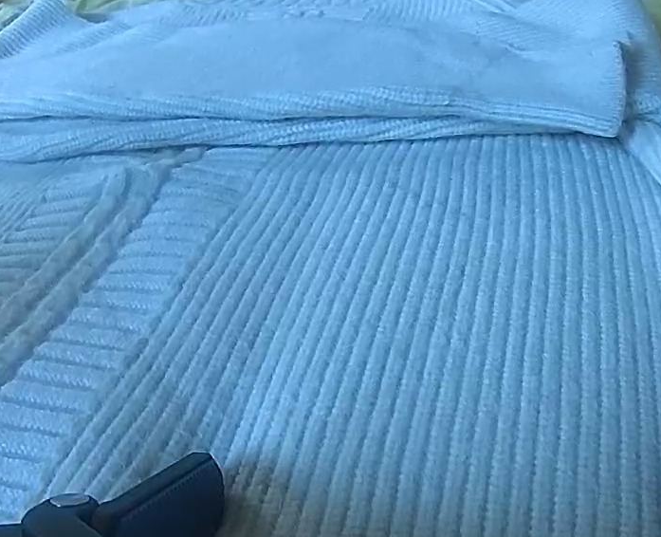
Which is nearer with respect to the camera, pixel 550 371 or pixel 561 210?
pixel 550 371

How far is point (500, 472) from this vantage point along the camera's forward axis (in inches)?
5.44

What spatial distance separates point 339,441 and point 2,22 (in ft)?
1.680

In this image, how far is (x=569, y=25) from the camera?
346mm

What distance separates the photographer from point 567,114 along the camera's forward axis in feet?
0.808

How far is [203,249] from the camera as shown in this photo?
0.221 metres

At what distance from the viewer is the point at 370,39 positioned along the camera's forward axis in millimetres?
342

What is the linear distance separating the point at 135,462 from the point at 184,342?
0.041 metres

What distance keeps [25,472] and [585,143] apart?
0.218 metres

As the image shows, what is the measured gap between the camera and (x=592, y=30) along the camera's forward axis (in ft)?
1.092

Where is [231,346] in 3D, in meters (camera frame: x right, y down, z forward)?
(-0.025, 0.020, 0.180)

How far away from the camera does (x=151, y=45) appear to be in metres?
0.384

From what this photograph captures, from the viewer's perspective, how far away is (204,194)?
0.250m

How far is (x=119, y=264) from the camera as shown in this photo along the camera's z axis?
0.718 ft

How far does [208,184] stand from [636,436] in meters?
0.174

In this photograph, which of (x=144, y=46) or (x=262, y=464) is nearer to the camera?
(x=262, y=464)

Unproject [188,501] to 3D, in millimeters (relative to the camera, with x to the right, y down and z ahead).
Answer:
(-26, 41, 121)

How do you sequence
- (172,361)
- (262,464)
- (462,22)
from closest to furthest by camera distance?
(262,464)
(172,361)
(462,22)

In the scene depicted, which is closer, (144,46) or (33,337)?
(33,337)

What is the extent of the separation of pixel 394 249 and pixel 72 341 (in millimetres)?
97

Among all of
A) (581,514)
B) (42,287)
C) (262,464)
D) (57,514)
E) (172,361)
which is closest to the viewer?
(57,514)

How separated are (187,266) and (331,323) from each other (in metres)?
0.055

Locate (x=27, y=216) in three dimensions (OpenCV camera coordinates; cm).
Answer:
(-11.8, -2.1, 25.6)
